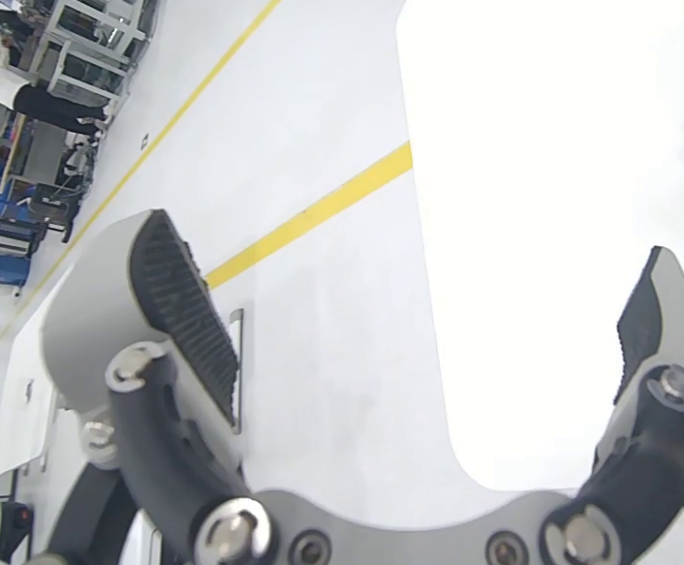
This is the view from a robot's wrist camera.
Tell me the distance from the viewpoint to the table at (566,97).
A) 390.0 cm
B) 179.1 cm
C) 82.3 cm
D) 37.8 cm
D
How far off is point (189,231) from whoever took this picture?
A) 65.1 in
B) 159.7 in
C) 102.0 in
C
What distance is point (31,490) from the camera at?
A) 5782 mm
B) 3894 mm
B
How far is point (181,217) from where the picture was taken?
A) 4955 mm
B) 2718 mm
B
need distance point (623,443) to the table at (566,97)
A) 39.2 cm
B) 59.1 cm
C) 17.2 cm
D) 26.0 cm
A
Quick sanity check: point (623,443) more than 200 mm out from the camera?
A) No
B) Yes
A
